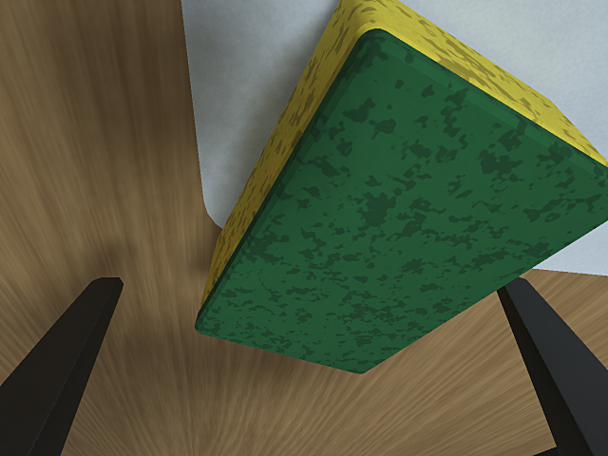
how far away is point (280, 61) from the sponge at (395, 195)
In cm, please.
4.3 cm
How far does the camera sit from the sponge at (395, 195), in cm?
6.4 cm
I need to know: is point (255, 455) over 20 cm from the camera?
yes
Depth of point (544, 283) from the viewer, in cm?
14.3 cm
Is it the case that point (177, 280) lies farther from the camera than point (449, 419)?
no
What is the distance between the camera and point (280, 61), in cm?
8.3 cm
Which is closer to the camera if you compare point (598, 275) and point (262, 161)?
point (262, 161)
